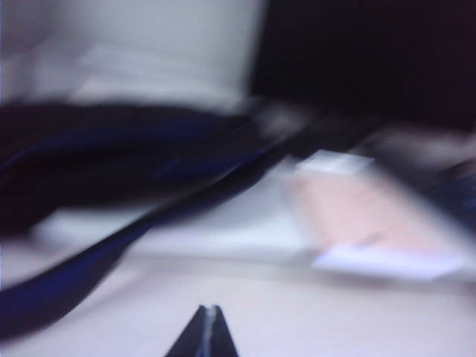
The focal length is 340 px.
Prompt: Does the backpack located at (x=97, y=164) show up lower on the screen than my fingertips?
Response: no

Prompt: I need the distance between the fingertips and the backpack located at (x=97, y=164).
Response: 0.290m

